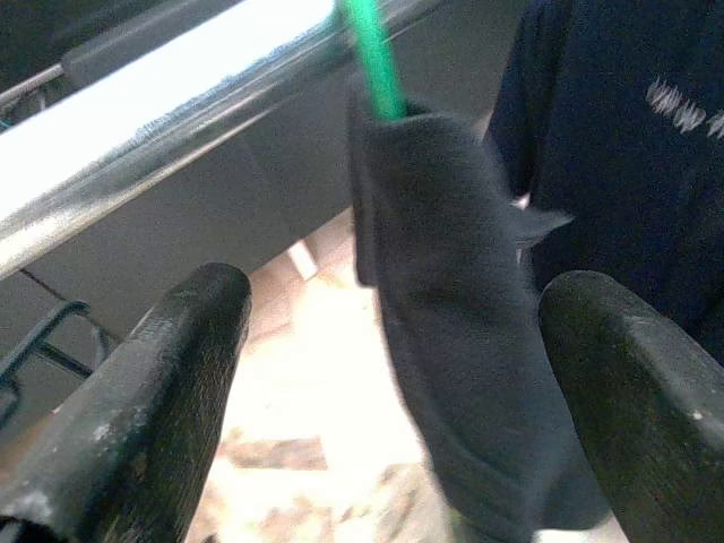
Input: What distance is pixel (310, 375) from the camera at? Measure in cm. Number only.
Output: 91.7
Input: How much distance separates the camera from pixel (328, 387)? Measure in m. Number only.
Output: 0.897
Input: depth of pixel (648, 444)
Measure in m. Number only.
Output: 0.064
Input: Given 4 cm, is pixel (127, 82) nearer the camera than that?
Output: no
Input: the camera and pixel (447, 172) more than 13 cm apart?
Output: no
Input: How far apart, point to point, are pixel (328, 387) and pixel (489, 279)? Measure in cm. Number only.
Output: 83.2
